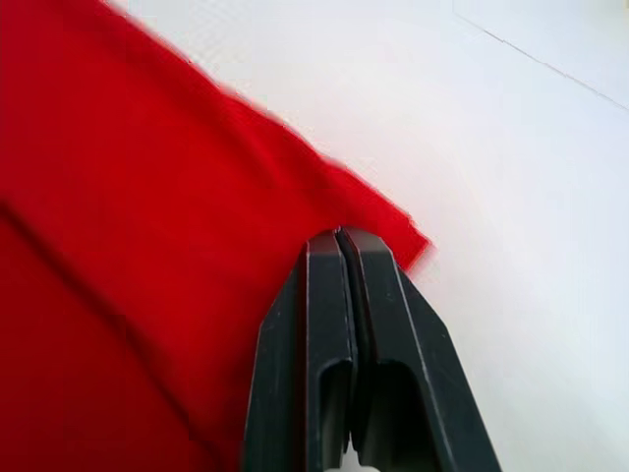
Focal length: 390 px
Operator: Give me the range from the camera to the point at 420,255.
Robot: about 108mm
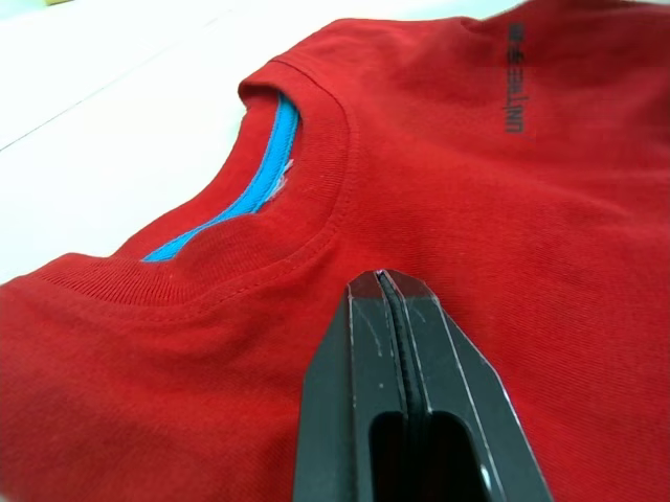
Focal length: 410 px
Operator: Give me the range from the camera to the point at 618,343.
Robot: about 85mm
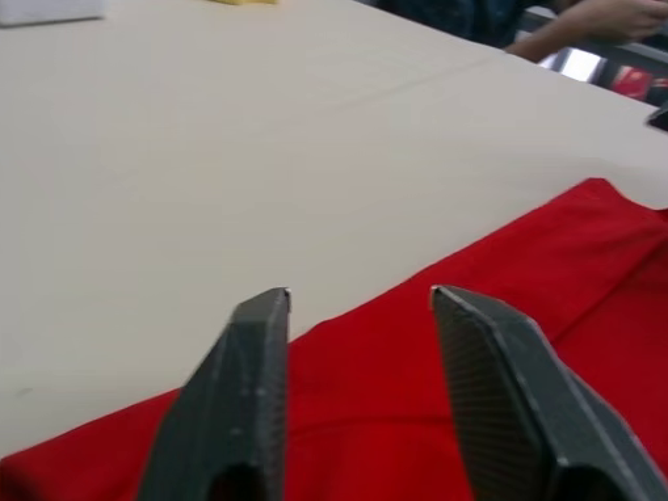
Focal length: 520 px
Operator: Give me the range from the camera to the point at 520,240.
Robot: about 341mm
